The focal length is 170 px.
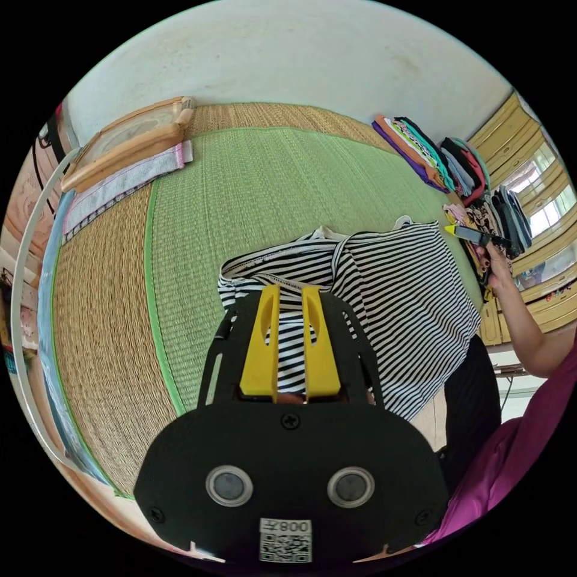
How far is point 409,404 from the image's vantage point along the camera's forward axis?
29.8 cm

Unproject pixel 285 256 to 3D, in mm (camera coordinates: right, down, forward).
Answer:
(-11, -70, 329)

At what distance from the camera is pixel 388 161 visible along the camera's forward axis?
64.0 cm

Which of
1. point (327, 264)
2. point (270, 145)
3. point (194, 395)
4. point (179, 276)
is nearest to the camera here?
point (194, 395)

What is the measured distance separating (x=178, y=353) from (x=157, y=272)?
161 mm

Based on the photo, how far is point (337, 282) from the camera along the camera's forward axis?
1.097 ft

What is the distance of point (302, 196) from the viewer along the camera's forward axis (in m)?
0.404

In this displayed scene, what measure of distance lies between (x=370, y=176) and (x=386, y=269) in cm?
42.3

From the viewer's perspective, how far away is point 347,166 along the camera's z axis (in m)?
0.503

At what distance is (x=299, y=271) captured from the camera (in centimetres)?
32.8

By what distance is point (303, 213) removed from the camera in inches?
15.30

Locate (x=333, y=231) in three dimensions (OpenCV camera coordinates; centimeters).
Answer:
(10.5, -15.1, 39.6)

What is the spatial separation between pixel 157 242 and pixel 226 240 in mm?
158

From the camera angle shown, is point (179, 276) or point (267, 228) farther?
point (267, 228)

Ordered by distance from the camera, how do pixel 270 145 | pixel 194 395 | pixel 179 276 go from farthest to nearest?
pixel 270 145 > pixel 179 276 > pixel 194 395

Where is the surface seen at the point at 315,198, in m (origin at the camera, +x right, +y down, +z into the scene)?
(0.068, -0.254, 0.414)

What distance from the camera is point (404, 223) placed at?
489 mm

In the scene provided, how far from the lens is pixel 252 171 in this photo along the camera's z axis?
1.283 feet

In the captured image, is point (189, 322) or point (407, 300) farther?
point (407, 300)

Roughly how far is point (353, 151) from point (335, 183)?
0.331 m

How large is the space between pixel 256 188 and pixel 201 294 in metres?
0.296

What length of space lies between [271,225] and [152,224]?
282 millimetres

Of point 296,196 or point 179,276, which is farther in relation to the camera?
point 296,196
